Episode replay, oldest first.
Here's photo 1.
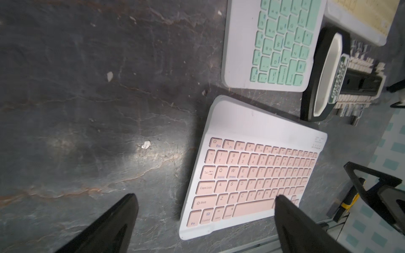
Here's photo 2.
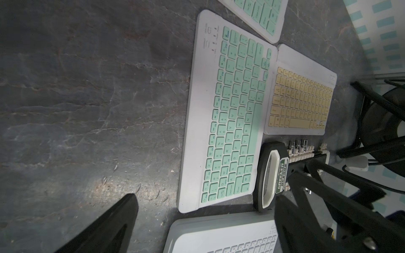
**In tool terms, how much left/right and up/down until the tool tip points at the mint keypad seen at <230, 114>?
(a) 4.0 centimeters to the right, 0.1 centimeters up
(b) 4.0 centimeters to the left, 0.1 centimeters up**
a

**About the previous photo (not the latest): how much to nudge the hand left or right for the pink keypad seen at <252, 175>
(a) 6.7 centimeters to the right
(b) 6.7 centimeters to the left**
a

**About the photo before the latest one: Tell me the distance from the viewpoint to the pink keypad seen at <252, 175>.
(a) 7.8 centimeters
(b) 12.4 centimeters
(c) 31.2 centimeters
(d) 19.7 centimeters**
d

